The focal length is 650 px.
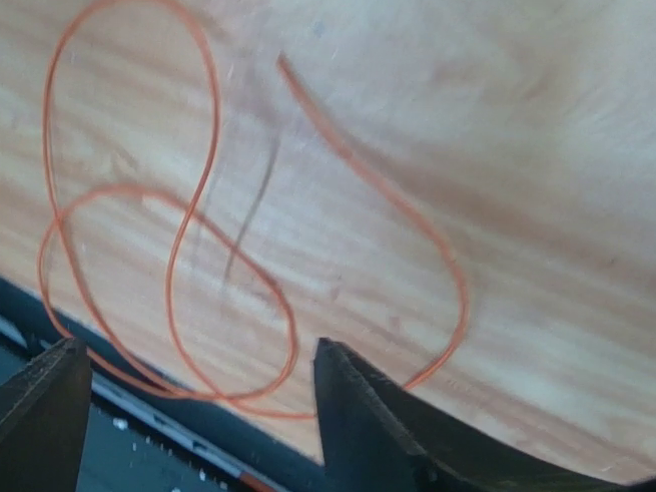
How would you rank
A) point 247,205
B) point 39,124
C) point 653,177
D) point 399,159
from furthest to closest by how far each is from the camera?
point 39,124 > point 247,205 > point 399,159 > point 653,177

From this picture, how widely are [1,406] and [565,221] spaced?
182mm

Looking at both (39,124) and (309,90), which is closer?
(309,90)

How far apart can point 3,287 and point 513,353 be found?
241 mm

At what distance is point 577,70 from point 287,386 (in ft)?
0.50

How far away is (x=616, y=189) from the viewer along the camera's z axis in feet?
0.70

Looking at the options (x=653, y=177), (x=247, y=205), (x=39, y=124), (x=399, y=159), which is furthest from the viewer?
(x=39, y=124)

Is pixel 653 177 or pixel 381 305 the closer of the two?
pixel 653 177

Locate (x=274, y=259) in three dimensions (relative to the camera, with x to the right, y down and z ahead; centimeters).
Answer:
(-2.2, 0.5, 25.5)

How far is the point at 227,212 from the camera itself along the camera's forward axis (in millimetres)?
256

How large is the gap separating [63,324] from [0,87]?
0.382ft

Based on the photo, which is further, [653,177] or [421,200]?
[421,200]

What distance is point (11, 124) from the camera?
27.9 centimetres

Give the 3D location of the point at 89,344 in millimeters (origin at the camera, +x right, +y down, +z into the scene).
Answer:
(-116, 48, 300)

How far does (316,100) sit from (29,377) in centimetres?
15.6

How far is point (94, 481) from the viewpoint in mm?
318

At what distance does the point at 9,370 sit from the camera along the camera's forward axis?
12.49 inches

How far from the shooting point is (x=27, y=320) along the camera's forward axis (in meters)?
0.31

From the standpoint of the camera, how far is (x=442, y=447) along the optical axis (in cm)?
8.4

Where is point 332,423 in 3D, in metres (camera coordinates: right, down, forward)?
(0.000, 0.033, 0.122)

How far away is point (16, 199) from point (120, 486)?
0.15 metres

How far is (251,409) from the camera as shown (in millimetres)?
277

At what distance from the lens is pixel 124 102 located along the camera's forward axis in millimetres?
258
